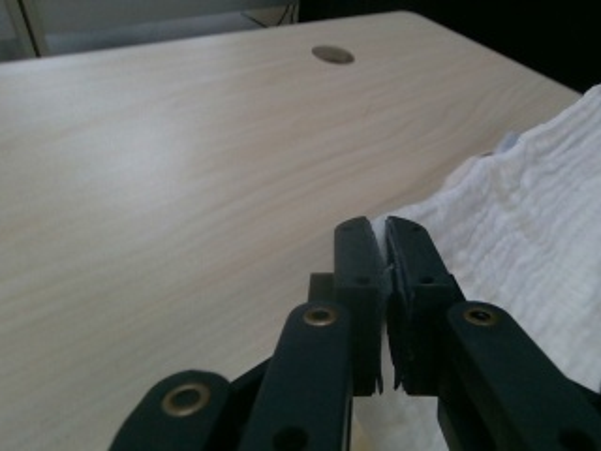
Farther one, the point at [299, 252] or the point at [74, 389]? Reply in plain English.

I think the point at [299, 252].

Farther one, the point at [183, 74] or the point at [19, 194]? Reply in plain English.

I think the point at [183, 74].

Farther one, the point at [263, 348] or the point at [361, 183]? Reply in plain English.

I think the point at [361, 183].

